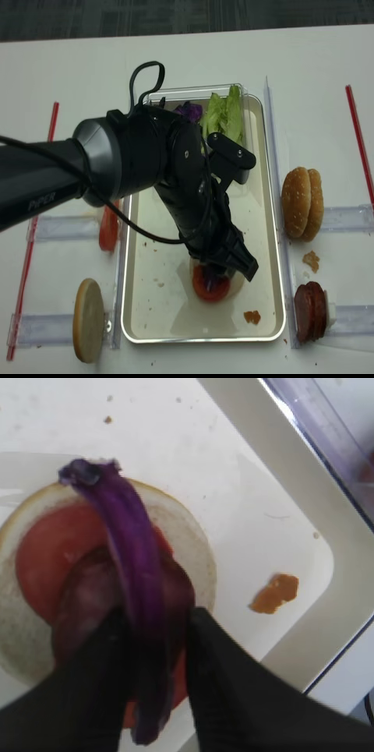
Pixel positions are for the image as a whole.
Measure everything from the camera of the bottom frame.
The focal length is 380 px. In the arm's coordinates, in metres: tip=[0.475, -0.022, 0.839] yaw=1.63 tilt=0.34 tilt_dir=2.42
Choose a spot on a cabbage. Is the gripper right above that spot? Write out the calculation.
Cabbage: pixel (133, 573)
Spot straight below the gripper: (159, 635)
Gap right in the image ≈ -0.011 m
Gap up in the image ≈ 0.024 m
Image right, in the arm's axes = (cos(yaw), sin(yaw)) = (cos(1.63), sin(1.63)) = (-0.059, 0.998)
Image up, in the arm's axes = (-sin(yaw), cos(yaw)) = (-0.998, -0.059)
Move = gap right × image right + gap up × image up = -0.011 × (-0.059, 0.998) + 0.024 × (-0.998, -0.059) = (-0.023, -0.012) m
New position = tip + move = (0.475, -0.022) + (-0.023, -0.012) = (0.452, -0.034) m
Distance to move = √((-0.023)² + (-0.012)²) = 0.026 m
Lined up (within 0.02 m)? 0.026 ≥ 0.02, so no
